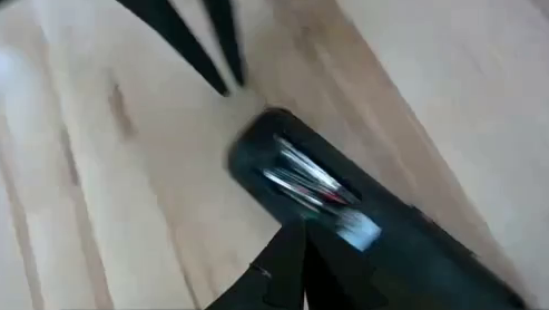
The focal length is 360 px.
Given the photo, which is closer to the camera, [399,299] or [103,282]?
[399,299]

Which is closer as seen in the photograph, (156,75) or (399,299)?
(399,299)

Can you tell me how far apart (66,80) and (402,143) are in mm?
212

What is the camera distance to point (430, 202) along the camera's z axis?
0.15 m

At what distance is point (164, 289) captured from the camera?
178 mm

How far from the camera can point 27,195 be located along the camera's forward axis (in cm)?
22.1

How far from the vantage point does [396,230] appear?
14.4 cm

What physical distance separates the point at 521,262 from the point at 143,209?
0.577 ft

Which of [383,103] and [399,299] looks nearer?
[399,299]

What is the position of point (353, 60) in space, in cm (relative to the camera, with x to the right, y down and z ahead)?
(3.8, -4.6, 17.9)

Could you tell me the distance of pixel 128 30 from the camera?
0.23m

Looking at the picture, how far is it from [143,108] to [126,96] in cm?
1.6

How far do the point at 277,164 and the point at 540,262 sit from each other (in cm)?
10.9

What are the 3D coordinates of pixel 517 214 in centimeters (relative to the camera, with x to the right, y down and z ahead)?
(9.5, 2.3, 14.1)

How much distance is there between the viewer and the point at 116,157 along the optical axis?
8.19 inches

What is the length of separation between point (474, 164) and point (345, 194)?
0.06 m

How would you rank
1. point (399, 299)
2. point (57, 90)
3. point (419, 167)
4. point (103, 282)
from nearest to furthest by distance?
1. point (399, 299)
2. point (419, 167)
3. point (103, 282)
4. point (57, 90)

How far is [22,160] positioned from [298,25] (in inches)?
7.60

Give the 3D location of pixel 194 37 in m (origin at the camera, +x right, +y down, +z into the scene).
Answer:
(-0.030, -0.044, 0.137)

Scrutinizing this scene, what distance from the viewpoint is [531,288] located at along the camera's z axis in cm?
13.3

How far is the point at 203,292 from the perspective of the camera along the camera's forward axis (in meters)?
0.17

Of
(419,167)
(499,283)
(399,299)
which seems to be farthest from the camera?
(419,167)

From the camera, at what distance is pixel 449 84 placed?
162 mm
